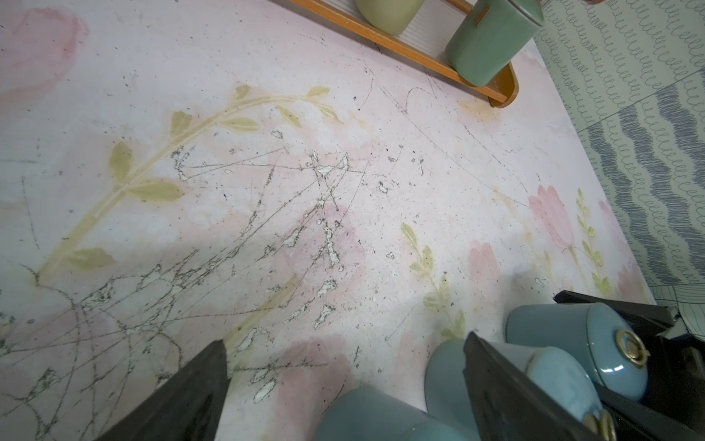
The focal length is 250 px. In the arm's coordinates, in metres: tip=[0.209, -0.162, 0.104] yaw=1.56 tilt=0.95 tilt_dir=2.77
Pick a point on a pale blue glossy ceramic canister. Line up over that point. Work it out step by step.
Pale blue glossy ceramic canister: pixel (549, 366)
Spot straight below the gripper: (289, 342)
Error right in the picture ≈ 0.142 m
Error up in the picture ≈ -0.012 m
Picture right, in the arm's axes = (cos(yaw), sin(yaw)) = (cos(1.56), sin(1.56)) = (0.011, 1.000)
Picture up, in the arm's axes = (-sin(yaw), cos(yaw)) = (-1.000, 0.011)
Move = error right · picture right + error up · picture up = 0.142 · (0.011, 1.000) + (-0.012) · (-1.000, 0.011) = (0.014, 0.142) m
Target = tip + move = (0.209, -0.162) + (0.014, 0.142) = (0.223, -0.020) m
Length of the move = √(0.014² + 0.142²) = 0.143 m
Lined up already (within 0.02 m)? 0.143 ≥ 0.02, so no
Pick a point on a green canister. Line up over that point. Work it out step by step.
Green canister: pixel (500, 23)
Spot straight below the gripper: (289, 342)
Error right in the picture ≈ 0.193 m
Error up in the picture ≈ 0.309 m
Picture right, in the arm's axes = (cos(yaw), sin(yaw)) = (cos(1.56), sin(1.56)) = (0.011, 1.000)
Picture up, in the arm's axes = (-sin(yaw), cos(yaw)) = (-1.000, 0.011)
Move = error right · picture right + error up · picture up = 0.193 · (0.011, 1.000) + 0.309 · (-1.000, 0.011) = (-0.307, 0.196) m
Target = tip + move = (0.209, -0.162) + (-0.307, 0.196) = (-0.098, 0.034) m
Length of the move = √((-0.307)² + 0.196²) = 0.364 m
Lined up already (within 0.02 m)? 0.364 ≥ 0.02, so no
